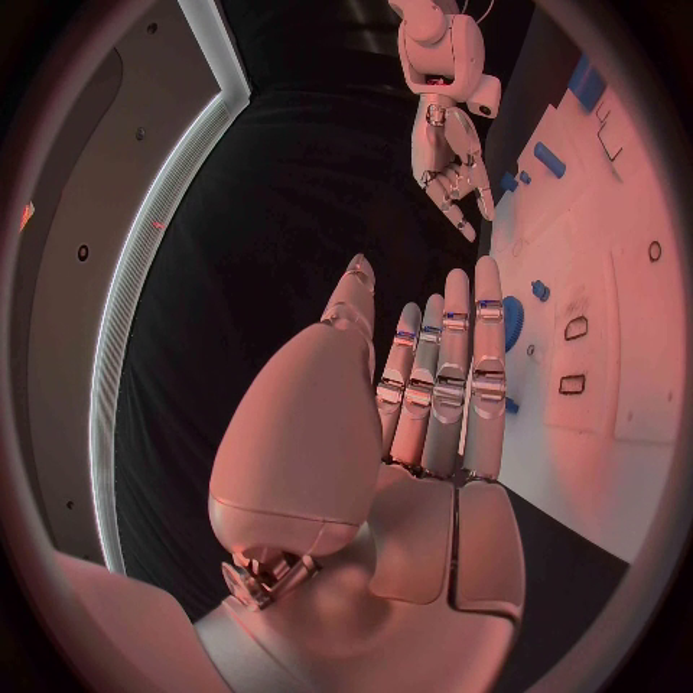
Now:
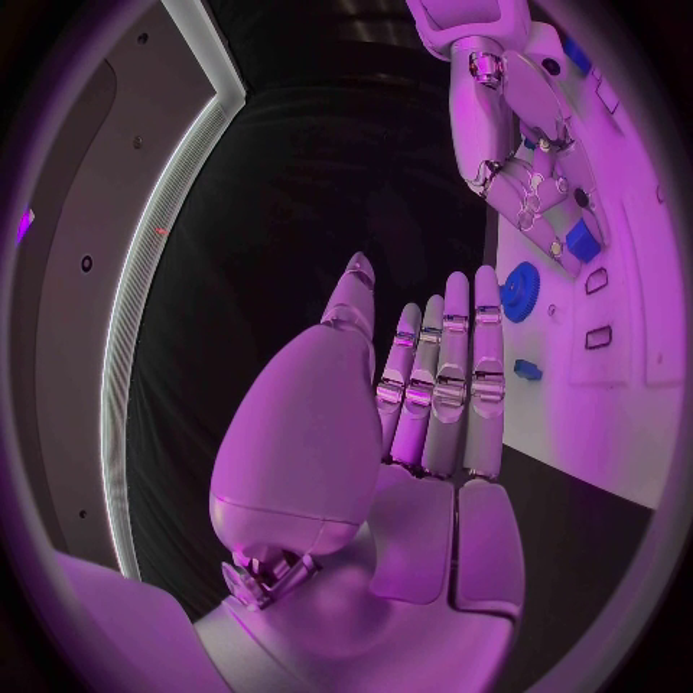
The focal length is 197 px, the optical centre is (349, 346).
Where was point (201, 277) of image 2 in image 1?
[196, 275]
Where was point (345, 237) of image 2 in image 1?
[341, 246]
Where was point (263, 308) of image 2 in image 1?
[257, 311]
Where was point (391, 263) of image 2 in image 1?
[385, 275]
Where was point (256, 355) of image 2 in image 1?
[248, 358]
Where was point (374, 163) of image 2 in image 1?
[373, 174]
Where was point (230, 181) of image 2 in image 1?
[229, 180]
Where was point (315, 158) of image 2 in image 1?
[315, 164]
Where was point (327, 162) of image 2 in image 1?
[326, 169]
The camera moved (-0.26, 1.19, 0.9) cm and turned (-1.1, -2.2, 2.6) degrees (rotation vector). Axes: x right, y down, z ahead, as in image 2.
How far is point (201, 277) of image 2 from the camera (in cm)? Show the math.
In image 1: (196, 275)
Lens distortion: too large to triangulate
Estimated depth ~ 83.4 cm
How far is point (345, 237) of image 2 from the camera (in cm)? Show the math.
In image 1: (341, 246)
Lens distortion: too large to triangulate
Estimated depth ~ 66.4 cm
